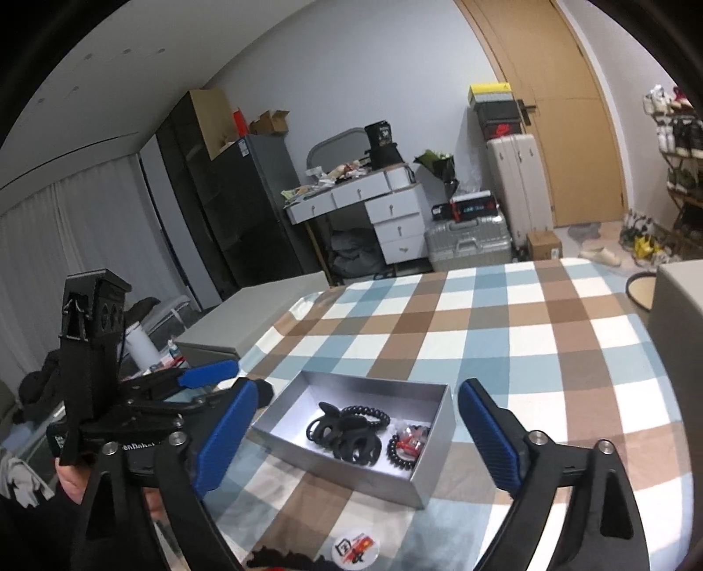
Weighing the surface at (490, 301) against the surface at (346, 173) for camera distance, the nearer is the surface at (490, 301).
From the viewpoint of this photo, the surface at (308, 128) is 6.3 feet away.
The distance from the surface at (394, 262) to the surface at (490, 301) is 4.8 feet.
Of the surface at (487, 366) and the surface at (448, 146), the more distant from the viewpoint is the surface at (448, 146).
